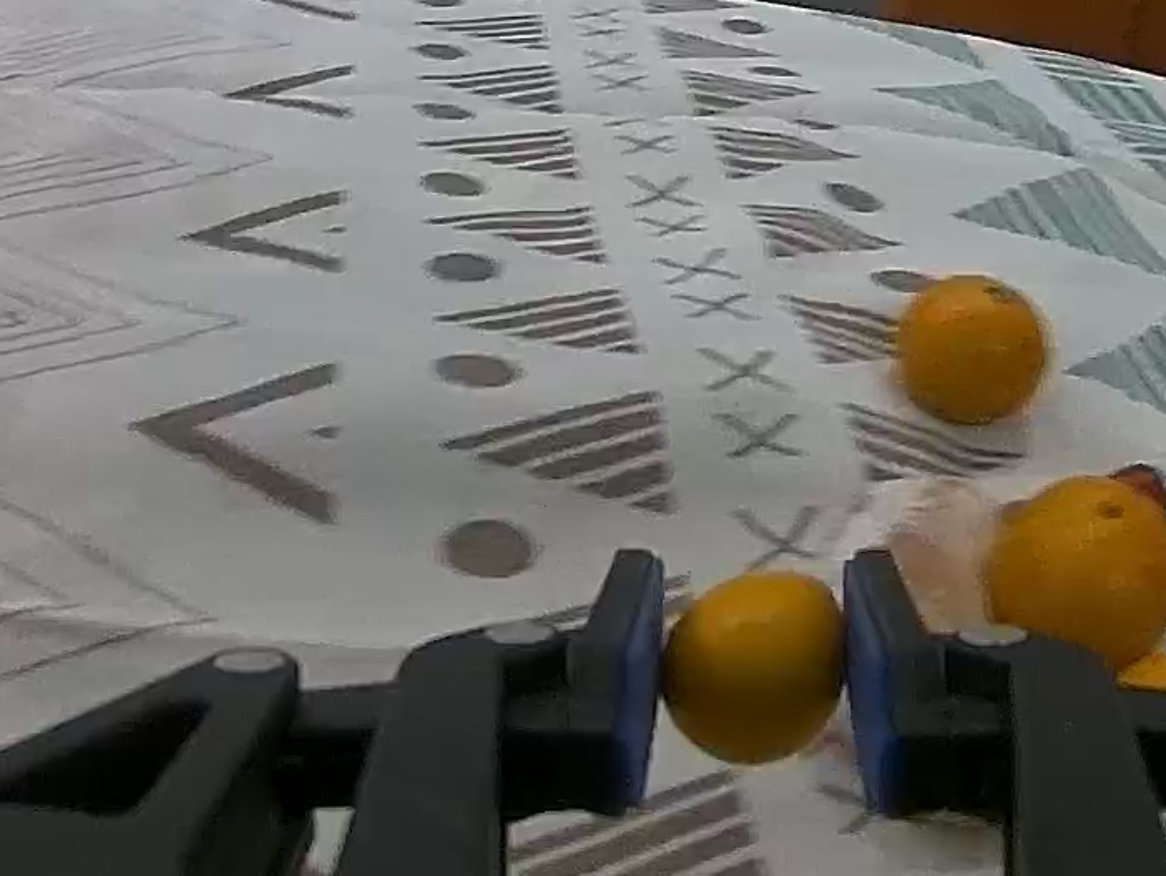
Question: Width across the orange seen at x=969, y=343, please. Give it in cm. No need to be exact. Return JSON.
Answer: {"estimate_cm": 4}

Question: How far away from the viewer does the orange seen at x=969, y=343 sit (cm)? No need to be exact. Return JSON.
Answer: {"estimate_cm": 30}

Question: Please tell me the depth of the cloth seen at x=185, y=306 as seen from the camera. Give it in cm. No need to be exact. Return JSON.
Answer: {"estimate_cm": 27}

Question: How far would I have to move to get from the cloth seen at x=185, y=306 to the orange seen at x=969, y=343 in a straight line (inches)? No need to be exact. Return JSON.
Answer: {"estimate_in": 7}

